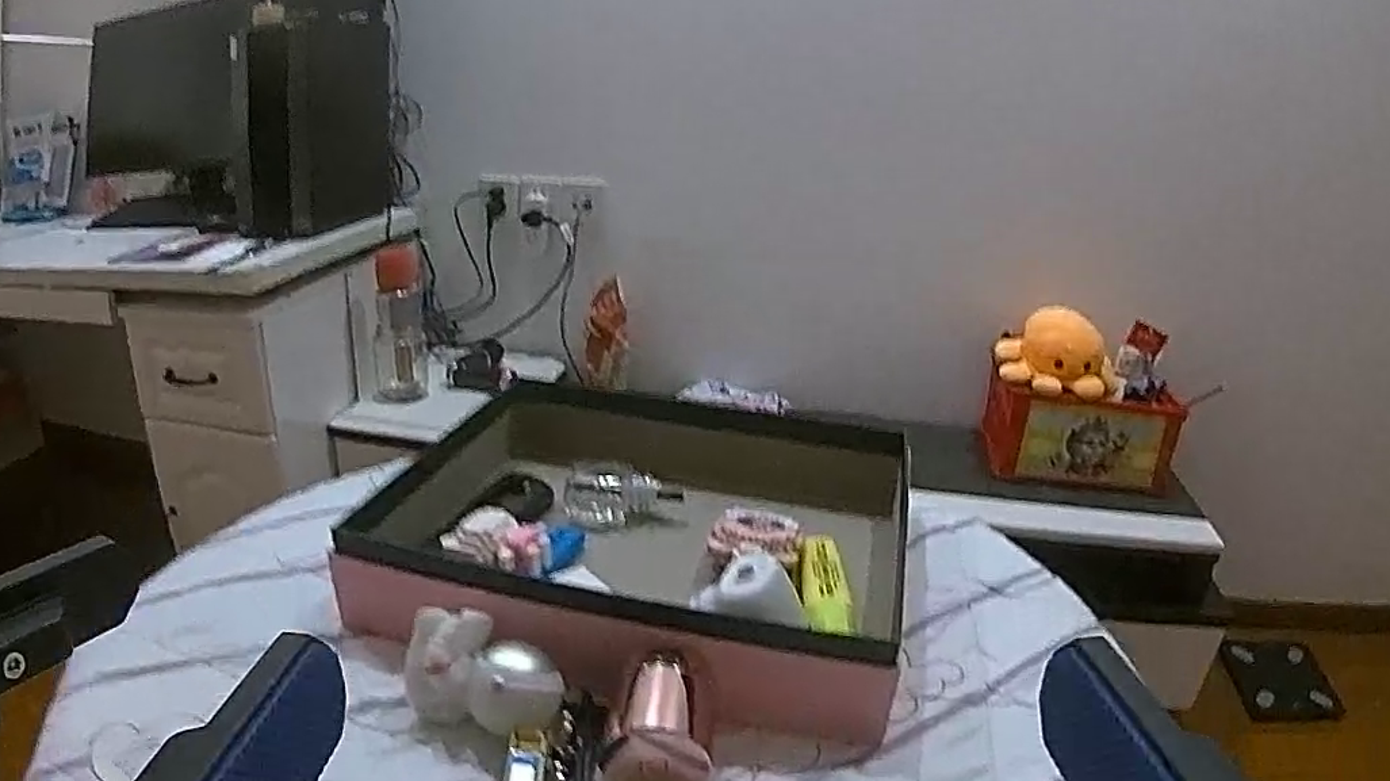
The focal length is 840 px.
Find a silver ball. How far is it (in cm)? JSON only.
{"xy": [521, 682], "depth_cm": 32.6}
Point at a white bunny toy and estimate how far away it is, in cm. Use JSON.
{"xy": [447, 662], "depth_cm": 32.7}
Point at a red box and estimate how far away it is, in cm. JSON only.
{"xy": [1071, 413], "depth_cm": 122.2}
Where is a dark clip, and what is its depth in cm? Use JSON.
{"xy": [578, 768], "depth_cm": 31.3}
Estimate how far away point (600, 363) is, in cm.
146.1
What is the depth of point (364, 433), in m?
1.27
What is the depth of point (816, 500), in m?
0.54
